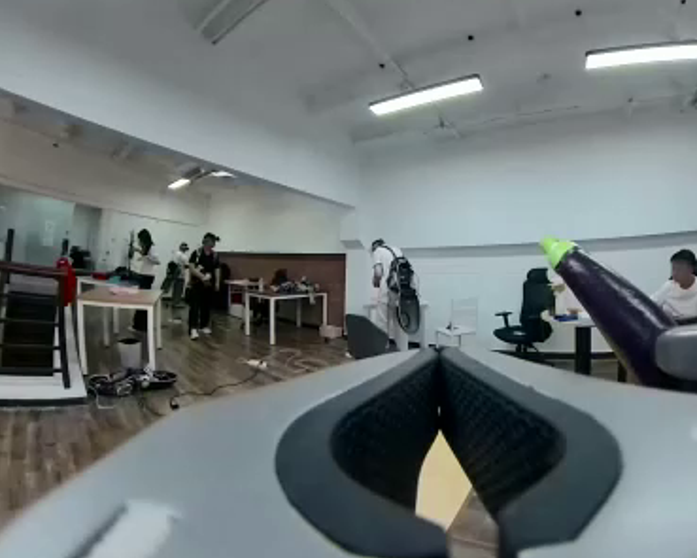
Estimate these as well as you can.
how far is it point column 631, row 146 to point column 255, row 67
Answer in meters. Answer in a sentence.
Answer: Point column 631, row 146 and point column 255, row 67 are 4.82 m apart.
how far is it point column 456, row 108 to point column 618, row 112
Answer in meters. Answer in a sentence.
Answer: Point column 456, row 108 and point column 618, row 112 are 2.26 m apart.
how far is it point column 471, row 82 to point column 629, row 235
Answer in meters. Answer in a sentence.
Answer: Point column 471, row 82 and point column 629, row 235 are 2.66 m apart.
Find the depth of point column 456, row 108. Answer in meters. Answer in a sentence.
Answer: Looking through the camera, point column 456, row 108 is about 3.23 m away.
